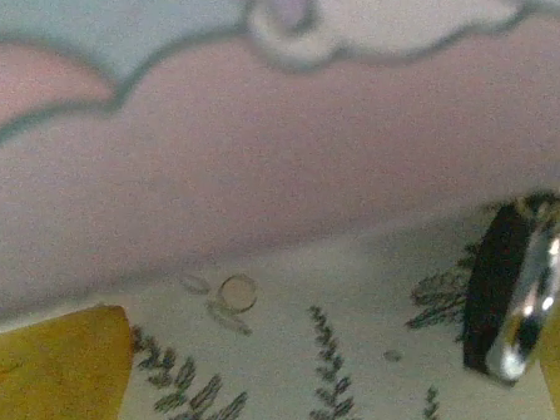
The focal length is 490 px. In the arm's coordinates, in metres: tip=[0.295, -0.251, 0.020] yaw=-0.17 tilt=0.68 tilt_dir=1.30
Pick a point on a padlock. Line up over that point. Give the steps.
Padlock: at (510, 285)
Where the gripper would land: (331, 322)
Offset right in the picture: about 0.029 m
Offset up in the picture: about 0.008 m
Picture right, in the arm's axes = (cos(yaw), sin(yaw)) = (cos(-0.17), sin(-0.17)) = (0.986, -0.169)
Picture up, in the arm's axes = (-sin(yaw), cos(yaw)) = (0.169, 0.986)
Move = offset right * picture right + offset up * picture up = 0.029 * (0.986, -0.169) + 0.008 * (0.169, 0.986) = (0.030, 0.003) m
Goal = tip + move = (0.295, -0.251) + (0.030, 0.003) = (0.325, -0.248) m
Distance to move = sqrt(0.030^2 + 0.003^2) = 0.030 m
Lined up before moving (within 0.02 m)? 0.030 >= 0.02, so no
